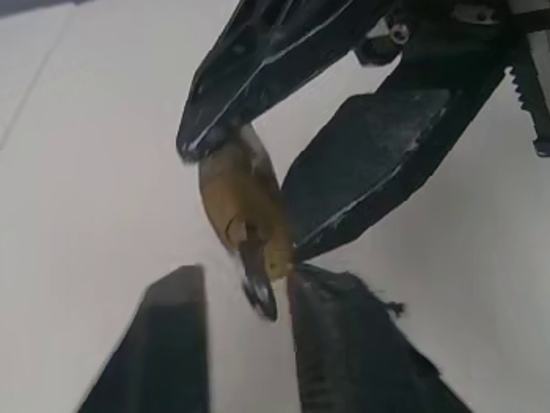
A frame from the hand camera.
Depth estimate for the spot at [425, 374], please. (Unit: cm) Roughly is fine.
Roughly 7 cm
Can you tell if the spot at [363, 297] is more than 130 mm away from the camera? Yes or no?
No
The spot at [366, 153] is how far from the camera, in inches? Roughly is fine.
Roughly 5 in
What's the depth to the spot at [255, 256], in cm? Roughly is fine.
Roughly 10 cm
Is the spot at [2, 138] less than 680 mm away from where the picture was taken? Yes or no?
Yes
